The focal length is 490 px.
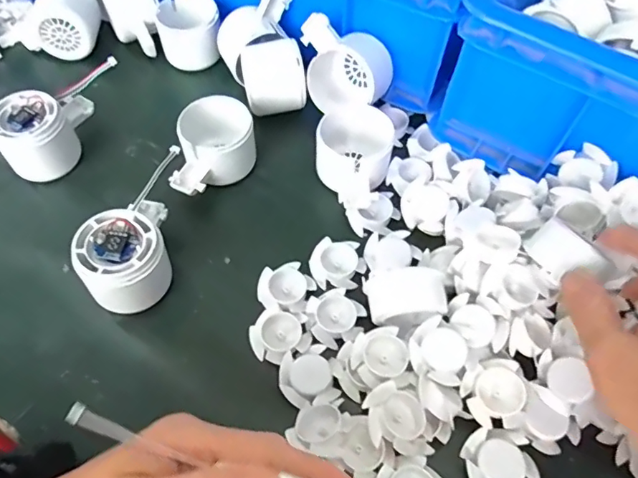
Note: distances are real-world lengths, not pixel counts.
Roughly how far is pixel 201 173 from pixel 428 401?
23.4cm

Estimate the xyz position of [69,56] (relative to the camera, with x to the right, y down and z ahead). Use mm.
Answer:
(-249, -181, 483)

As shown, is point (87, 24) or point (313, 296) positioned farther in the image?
point (87, 24)

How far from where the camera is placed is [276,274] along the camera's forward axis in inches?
14.07

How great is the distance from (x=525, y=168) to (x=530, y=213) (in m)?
0.053

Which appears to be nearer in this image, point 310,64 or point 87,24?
point 310,64

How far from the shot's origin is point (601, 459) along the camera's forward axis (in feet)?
0.992

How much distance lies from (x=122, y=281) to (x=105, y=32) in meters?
0.321

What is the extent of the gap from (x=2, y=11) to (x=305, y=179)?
374 millimetres

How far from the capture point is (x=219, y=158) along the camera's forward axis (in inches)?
15.37

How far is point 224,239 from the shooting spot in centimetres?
42.1

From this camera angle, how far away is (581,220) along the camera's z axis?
0.352 meters

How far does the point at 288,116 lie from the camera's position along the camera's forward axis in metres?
0.447

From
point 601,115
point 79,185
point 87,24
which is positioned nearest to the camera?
point 601,115

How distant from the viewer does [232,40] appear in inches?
18.20

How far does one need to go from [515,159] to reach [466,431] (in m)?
0.208

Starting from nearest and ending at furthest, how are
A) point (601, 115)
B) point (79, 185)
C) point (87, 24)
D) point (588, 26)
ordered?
point (601, 115), point (588, 26), point (79, 185), point (87, 24)

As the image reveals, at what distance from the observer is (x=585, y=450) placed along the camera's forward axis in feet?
0.993

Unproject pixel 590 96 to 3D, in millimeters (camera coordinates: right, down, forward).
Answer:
(166, -87, 321)

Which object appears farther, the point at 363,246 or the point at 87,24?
the point at 87,24

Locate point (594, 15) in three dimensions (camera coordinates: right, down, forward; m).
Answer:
(0.192, -0.156, 0.370)

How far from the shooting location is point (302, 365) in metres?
0.318

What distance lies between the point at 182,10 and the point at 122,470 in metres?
0.442
